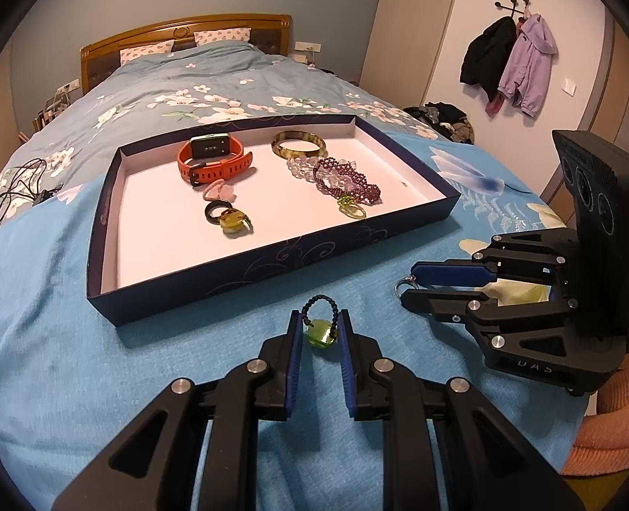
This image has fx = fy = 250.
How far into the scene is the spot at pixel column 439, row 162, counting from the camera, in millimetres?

about 324 mm

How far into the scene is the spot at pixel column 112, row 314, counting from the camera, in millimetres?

about 102 mm

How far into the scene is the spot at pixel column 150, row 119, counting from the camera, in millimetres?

about 381 mm

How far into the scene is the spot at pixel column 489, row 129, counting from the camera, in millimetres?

about 1200 mm

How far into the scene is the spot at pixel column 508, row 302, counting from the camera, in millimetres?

about 168 mm

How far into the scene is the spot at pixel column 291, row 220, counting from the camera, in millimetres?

about 189 mm

